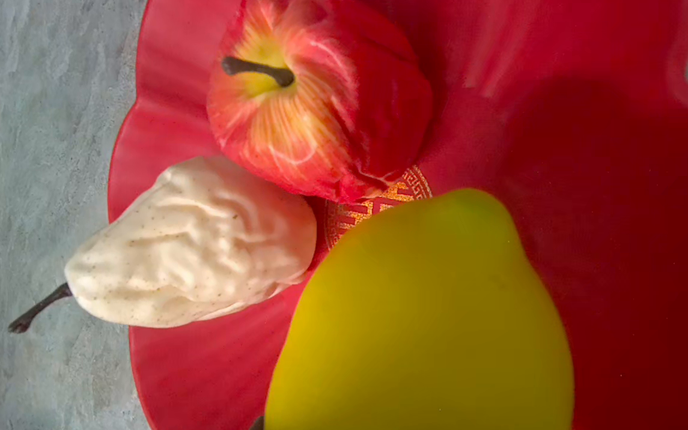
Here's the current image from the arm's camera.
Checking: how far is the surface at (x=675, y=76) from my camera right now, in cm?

7.3 cm.

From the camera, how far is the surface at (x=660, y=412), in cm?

8.4 cm.

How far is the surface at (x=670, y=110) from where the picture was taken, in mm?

77 mm.

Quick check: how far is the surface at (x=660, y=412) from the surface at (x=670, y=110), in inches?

2.5 in.

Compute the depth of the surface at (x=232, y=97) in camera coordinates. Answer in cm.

12.8 cm.

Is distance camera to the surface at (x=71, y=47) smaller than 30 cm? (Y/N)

N.

